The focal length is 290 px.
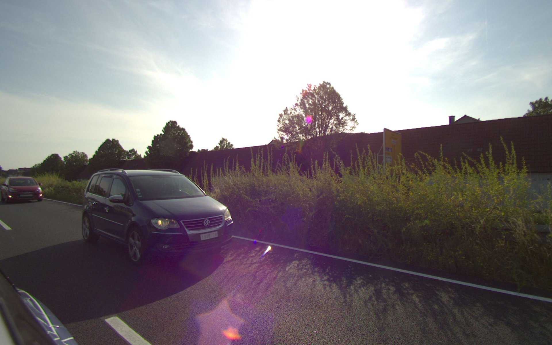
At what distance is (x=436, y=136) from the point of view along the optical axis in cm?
2410

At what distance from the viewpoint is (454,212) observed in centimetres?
497

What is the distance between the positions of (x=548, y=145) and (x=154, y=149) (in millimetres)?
46557

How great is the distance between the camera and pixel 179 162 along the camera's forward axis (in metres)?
48.3

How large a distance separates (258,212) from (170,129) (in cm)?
4449

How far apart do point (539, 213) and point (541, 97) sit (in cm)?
3245

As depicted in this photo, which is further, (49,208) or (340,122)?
(340,122)

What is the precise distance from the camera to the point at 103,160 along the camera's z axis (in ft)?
219

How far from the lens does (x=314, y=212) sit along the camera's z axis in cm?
680

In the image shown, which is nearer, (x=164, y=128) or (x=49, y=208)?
(x=49, y=208)

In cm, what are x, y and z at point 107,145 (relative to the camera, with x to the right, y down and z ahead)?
(-3932, -609, 6889)

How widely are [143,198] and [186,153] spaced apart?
43024 mm

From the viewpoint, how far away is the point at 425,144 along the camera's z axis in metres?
24.2

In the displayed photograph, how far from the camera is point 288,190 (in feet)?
25.7

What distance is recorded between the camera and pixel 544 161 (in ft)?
59.8

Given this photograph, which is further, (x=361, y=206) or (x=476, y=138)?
(x=476, y=138)

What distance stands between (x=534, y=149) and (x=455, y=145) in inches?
184

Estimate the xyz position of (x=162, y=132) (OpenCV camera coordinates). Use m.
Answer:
(-18.44, -6.51, 48.53)

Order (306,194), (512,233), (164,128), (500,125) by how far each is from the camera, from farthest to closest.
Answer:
(164,128), (500,125), (306,194), (512,233)

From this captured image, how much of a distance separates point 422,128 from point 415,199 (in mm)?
22788

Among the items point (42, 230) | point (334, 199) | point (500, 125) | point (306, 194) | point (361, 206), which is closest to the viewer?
point (361, 206)

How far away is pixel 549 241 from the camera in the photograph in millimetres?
4287

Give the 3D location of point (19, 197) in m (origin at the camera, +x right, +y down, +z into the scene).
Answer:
(-16.76, 1.70, 19.09)
